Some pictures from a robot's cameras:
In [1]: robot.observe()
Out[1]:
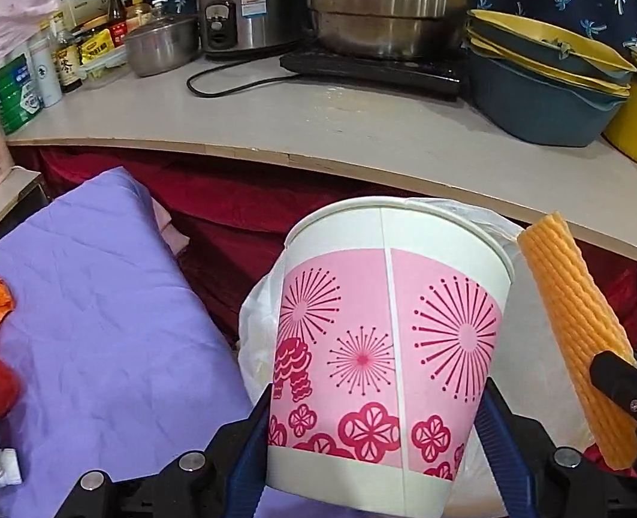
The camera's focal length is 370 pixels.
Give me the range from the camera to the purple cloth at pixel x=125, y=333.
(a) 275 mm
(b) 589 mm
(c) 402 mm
a
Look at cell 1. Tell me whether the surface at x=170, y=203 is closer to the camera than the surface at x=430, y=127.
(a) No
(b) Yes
a
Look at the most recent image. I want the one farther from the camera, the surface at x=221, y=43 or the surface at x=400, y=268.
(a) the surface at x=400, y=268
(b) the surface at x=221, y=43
b
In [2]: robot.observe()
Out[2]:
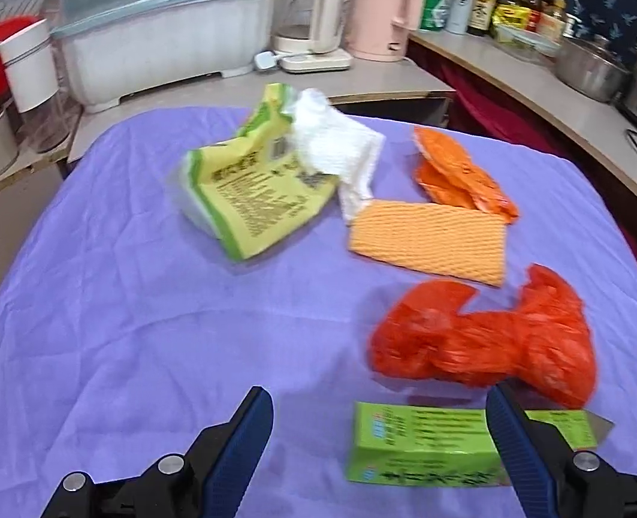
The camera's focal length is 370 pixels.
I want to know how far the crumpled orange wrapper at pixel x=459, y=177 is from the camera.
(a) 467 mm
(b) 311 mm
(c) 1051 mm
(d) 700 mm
b
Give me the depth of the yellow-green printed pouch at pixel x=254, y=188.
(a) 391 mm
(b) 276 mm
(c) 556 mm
b
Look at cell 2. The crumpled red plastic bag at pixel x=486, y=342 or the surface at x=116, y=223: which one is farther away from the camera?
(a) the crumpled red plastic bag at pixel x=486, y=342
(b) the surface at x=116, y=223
b
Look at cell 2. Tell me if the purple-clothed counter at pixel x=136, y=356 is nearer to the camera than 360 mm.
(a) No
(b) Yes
b
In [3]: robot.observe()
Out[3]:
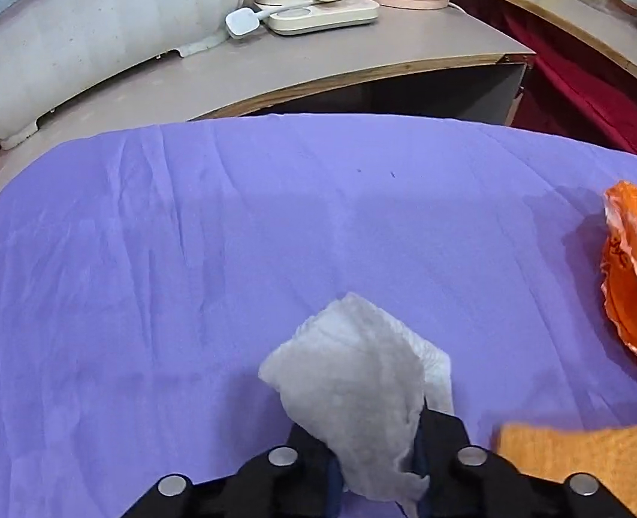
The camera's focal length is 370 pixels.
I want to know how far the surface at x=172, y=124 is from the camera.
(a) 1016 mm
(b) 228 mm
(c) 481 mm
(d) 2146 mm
b
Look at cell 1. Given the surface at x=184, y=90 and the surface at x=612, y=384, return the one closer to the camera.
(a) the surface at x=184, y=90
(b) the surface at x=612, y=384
b
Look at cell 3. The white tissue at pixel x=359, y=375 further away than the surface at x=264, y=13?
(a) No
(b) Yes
a
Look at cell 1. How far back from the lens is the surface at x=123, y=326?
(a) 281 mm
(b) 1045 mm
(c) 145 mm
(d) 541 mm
a
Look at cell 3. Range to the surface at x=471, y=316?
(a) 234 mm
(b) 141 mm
b
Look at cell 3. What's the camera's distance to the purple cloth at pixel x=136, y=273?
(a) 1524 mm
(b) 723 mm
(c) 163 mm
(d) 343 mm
c
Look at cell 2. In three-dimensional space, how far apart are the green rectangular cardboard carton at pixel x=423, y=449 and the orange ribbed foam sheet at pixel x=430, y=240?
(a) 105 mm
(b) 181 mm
b
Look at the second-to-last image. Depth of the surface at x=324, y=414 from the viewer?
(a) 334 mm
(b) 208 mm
b
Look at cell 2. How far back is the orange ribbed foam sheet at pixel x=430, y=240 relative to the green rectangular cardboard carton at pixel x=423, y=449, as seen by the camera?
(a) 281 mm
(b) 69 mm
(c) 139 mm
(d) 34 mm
c
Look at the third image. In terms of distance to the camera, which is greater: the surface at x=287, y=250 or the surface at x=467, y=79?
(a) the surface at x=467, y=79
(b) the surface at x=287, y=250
a
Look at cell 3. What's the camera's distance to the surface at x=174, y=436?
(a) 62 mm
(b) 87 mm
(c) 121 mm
c
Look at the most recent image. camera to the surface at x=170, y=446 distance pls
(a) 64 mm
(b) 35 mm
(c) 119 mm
c
